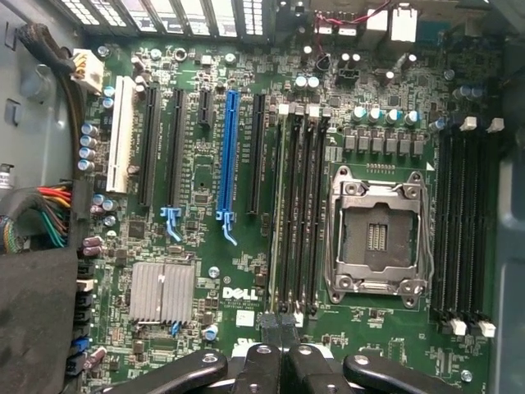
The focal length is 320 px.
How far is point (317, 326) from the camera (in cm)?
24.3
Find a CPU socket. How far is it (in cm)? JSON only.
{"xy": [374, 229], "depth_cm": 24.4}
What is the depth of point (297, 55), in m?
0.252
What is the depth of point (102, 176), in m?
0.247
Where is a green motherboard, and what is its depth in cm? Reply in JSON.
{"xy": [310, 137], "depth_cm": 24.6}
